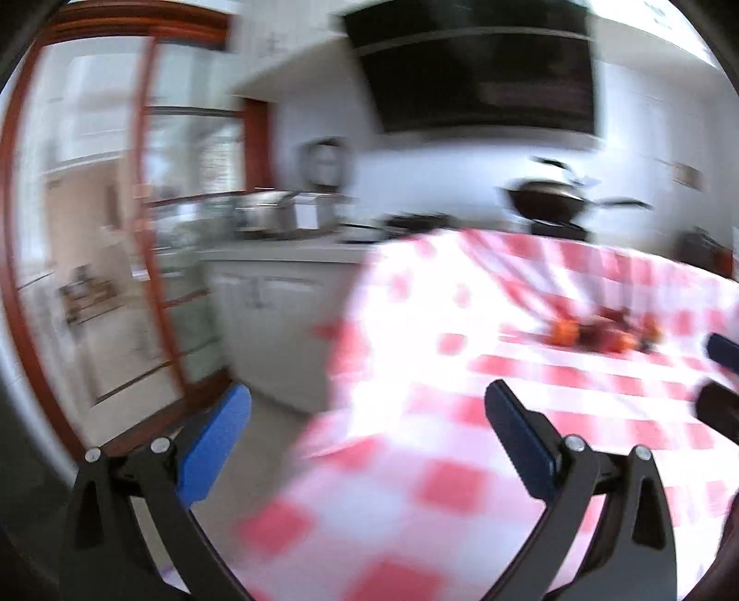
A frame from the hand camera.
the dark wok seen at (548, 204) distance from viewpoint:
0.642 m
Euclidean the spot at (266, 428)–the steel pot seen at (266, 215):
0.949 m
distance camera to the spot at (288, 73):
1.001 m
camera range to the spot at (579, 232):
0.647 m
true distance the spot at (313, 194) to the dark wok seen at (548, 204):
0.832 m
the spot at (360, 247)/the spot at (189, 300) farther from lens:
the spot at (189, 300)
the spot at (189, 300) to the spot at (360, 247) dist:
1.057 m
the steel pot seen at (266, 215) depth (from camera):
1.113 m
